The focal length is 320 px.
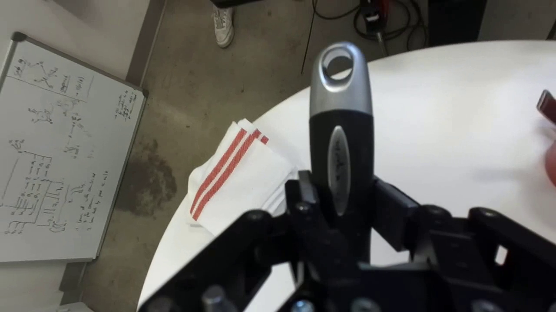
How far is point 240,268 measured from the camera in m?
0.10

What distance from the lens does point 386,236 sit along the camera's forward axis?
0.14 metres

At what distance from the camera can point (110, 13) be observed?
5.228 ft

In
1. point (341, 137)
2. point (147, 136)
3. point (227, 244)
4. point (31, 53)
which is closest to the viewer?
point (227, 244)

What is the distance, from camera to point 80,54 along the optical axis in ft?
4.93

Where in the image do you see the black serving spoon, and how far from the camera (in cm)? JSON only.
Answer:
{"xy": [341, 139], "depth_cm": 14.3}

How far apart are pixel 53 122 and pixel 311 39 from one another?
1.21m

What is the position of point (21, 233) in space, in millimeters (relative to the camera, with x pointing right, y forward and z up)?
(-1120, 1397, -340)

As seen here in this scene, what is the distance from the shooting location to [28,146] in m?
1.35

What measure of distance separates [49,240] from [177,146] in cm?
73.5

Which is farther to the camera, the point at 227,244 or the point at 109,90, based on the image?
the point at 109,90

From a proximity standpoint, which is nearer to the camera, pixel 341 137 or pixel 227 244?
pixel 227 244

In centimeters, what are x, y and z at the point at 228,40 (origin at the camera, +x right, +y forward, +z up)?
(-24.9, 163.1, 59.1)

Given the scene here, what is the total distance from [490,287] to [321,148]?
8.3 cm

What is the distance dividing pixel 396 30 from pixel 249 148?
1096 mm

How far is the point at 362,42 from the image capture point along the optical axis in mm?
1328

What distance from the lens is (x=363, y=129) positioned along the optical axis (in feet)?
0.48

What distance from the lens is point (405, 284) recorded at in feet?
0.31
